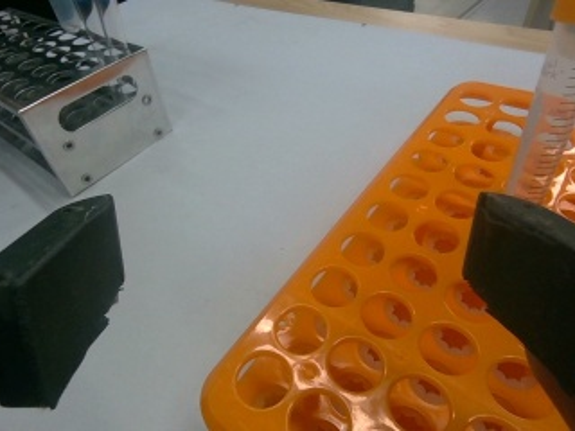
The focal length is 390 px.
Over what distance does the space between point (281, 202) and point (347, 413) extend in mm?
157

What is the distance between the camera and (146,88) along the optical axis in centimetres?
29.6

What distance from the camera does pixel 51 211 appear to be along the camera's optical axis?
0.277 metres

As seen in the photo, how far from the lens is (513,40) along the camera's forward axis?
0.429m

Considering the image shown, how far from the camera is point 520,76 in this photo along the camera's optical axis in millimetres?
339

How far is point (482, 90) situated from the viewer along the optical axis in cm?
24.2

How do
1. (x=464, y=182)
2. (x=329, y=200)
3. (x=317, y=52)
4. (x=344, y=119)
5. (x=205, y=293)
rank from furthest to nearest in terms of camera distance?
(x=317, y=52) > (x=344, y=119) > (x=329, y=200) > (x=205, y=293) > (x=464, y=182)

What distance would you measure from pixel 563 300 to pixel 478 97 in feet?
0.671

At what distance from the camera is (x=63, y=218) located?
0.077m

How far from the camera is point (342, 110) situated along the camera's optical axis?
12.99 inches

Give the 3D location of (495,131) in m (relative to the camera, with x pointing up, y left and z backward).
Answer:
(0.045, -0.112, -0.216)

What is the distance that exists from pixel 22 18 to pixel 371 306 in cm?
42.5

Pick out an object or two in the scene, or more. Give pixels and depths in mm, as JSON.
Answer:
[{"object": "orange-capped tube", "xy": [559, 99], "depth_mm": 148}]

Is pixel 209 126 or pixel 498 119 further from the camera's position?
pixel 209 126

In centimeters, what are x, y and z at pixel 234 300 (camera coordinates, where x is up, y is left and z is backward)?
(-4.6, 2.9, -21.1)

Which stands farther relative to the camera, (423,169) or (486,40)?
(486,40)

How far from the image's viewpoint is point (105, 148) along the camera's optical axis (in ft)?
0.945

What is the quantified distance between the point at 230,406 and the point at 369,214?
0.330 ft
